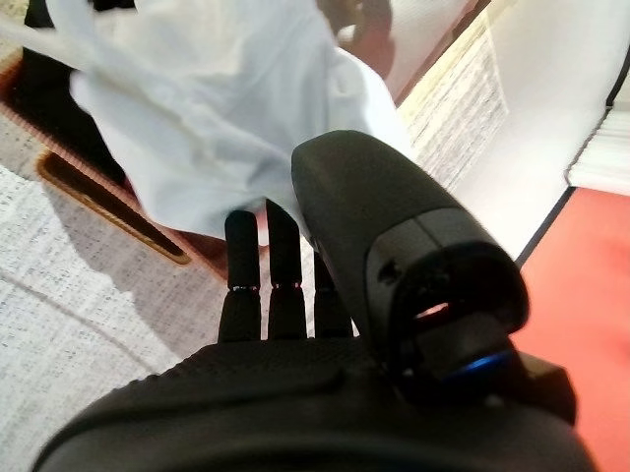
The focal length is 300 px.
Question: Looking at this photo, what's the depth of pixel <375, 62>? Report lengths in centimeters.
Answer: 49.1cm

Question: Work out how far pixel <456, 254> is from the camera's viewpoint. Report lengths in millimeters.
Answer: 47mm

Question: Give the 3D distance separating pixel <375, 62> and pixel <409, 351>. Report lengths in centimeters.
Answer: 53.9cm

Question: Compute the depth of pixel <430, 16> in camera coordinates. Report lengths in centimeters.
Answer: 47.0cm

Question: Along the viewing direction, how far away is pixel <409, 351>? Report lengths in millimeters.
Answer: 50mm

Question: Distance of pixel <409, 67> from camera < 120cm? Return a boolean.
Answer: true

